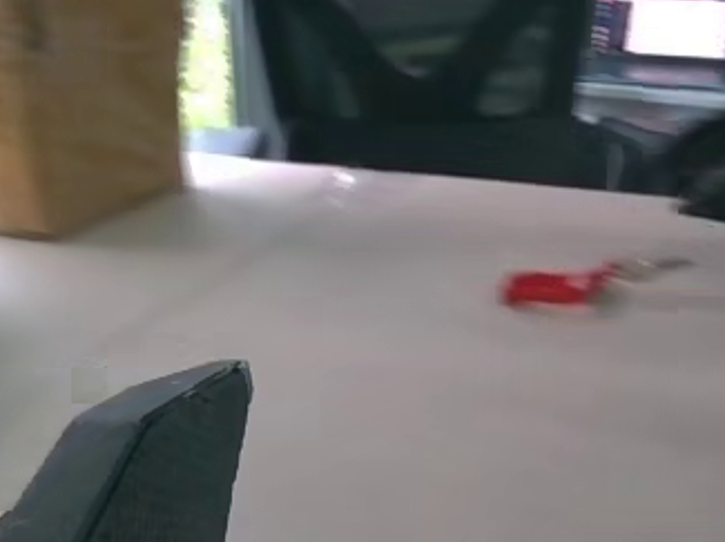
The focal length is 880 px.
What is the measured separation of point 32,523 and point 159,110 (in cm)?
58.8

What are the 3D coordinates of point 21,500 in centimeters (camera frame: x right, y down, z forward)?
(-2.6, 1.8, 6.9)

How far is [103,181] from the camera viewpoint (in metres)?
0.578

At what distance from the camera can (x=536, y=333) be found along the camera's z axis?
14.46 inches

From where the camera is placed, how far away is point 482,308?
0.397 metres

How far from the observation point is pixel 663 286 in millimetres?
415

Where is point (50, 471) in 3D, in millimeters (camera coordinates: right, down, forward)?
(-24, 16, 71)

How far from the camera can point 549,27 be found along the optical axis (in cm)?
119.0

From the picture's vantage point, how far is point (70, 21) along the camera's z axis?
1.720 ft

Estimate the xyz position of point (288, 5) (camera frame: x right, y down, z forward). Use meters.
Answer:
(-0.092, -0.342, 1.181)

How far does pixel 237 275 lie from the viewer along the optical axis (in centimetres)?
45.9

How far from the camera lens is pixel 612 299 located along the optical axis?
1.309 feet

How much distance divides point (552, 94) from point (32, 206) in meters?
0.843

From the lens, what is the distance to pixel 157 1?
23.94 inches
